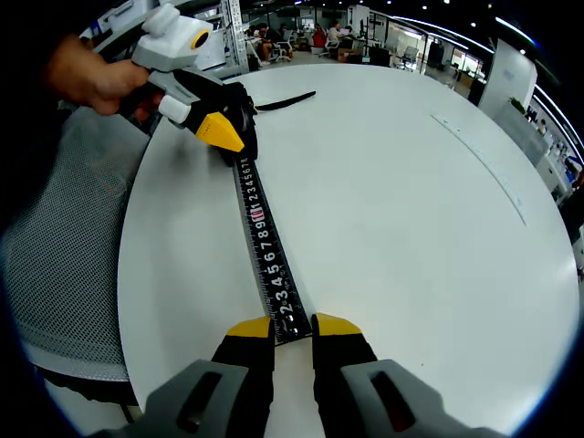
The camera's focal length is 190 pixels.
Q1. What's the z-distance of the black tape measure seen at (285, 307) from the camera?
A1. About 11.6 centimetres.

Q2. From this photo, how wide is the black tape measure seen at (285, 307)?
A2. About 2.4 centimetres.

